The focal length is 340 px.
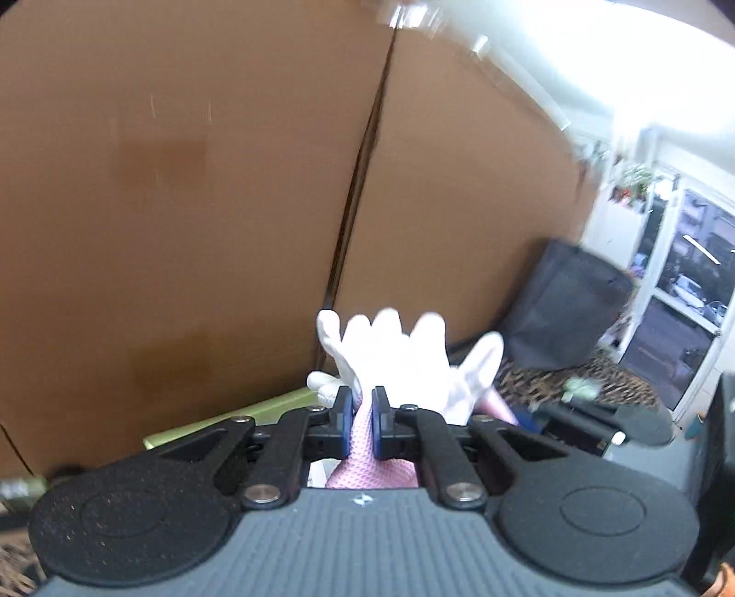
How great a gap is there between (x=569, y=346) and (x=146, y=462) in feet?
2.239

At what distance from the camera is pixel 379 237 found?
326 mm

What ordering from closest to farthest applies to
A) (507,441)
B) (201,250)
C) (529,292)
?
(507,441) < (201,250) < (529,292)

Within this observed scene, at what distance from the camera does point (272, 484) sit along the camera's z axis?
0.061 meters

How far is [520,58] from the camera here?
140.1 cm

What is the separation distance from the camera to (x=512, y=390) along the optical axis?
49.3cm

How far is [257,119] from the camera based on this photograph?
7.67 inches

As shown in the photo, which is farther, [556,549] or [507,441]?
[507,441]

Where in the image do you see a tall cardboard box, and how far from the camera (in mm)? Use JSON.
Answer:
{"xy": [184, 184], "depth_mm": 186}

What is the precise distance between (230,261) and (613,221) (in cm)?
168.1

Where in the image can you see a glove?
(395, 349)

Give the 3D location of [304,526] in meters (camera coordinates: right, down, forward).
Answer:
(-0.010, 0.038, 0.050)

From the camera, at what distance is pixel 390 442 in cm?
9.8

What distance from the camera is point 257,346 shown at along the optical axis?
29.7 cm

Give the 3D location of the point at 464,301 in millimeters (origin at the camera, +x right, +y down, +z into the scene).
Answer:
(158, -16, 515)

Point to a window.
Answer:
(689, 285)

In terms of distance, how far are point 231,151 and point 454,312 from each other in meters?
0.403

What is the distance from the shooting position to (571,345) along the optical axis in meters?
0.570

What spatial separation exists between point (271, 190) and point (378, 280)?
16.2cm

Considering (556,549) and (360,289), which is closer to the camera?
(556,549)
